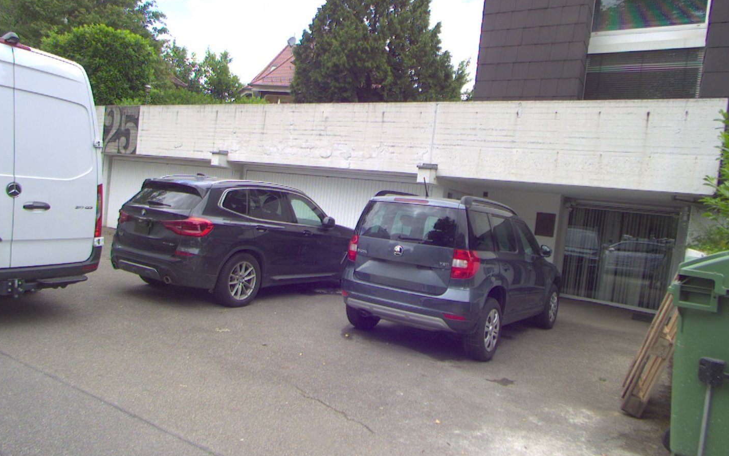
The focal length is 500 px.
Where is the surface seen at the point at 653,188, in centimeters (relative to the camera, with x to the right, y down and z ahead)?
(431, -58, 761)

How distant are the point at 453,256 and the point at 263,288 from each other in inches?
121

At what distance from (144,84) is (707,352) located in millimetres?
16496

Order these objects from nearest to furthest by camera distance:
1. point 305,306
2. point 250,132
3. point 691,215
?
point 305,306 < point 691,215 < point 250,132

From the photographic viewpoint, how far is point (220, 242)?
625cm

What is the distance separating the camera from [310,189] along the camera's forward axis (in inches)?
454

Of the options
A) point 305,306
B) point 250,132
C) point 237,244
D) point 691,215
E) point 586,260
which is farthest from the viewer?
point 250,132

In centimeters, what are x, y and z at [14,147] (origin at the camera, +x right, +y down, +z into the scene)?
(-326, -72, 465)

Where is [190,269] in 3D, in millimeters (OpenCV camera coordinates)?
(-2103, 484, 6056)

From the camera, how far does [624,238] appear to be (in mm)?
10406

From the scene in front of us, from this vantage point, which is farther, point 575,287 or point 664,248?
point 575,287

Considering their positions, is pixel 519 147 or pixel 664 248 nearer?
pixel 519 147

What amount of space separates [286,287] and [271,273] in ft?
3.96

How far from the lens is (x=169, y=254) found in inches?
242

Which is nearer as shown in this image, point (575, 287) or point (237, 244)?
point (237, 244)

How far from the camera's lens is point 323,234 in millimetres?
8128

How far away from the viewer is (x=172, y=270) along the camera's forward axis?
5996 mm

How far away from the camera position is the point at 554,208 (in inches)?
410

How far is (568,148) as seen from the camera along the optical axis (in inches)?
323

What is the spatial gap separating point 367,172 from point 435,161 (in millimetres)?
1627

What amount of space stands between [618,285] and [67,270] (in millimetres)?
9851

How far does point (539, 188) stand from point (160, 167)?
10.3 meters

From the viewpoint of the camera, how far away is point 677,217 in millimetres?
9874
